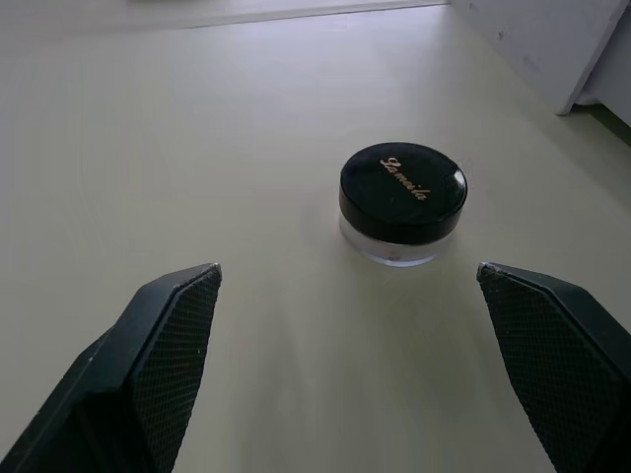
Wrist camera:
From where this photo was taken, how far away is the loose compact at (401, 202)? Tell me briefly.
About 15.4 cm from the camera.

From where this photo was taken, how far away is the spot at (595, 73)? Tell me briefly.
About 21.7 cm from the camera.

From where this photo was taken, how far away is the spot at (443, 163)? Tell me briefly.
About 16.8 cm from the camera.

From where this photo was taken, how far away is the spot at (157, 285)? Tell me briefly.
About 7.7 cm from the camera.

